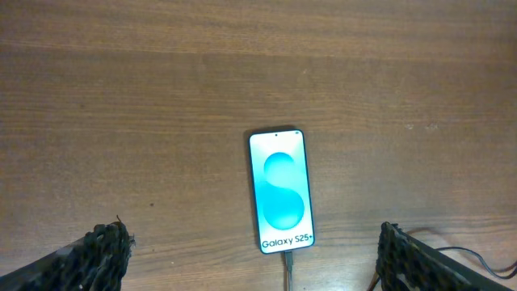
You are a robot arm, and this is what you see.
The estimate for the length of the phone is 15.7 cm.
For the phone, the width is 7.4 cm.
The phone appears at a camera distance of 34.7 cm.
